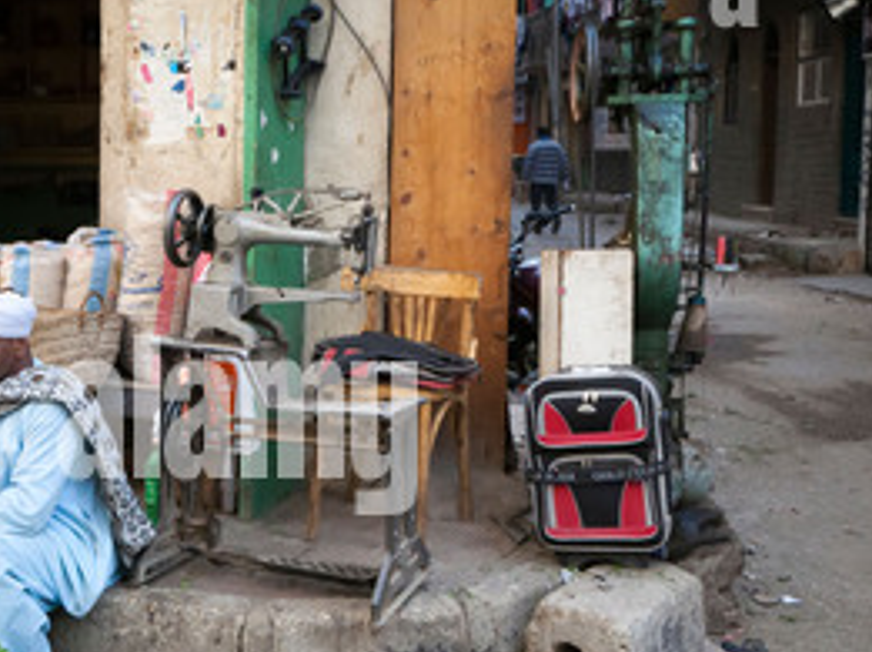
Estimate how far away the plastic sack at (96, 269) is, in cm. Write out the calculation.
Opposite edges: (93, 227), (93, 311)
True size: about 36.9 cm
Size in the image = 311 - 227 = 84 px
Focal length: about 1380 px
Depth = focal length * true size / size in the image = 1380 * 36.9 / 84 = 606.2 cm
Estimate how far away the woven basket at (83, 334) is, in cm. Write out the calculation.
Opposite edges: (32, 335), (121, 339)
True size: about 36.7 cm
Size in the image = sqrt((121 - 32)^2 + (339 - 335)^2) = 89 px
Depth = focal length * true size / size in the image = 1380 * 36.7 / 89 = 569.1 cm
